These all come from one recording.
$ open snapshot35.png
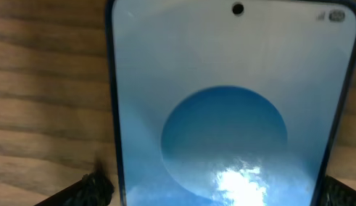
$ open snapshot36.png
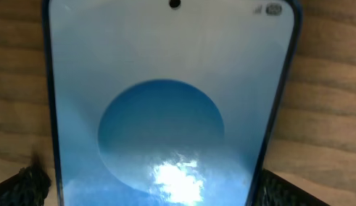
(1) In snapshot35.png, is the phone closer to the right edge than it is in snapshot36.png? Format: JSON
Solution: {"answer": "yes"}
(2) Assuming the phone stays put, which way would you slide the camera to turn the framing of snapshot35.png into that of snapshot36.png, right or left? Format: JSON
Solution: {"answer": "right"}
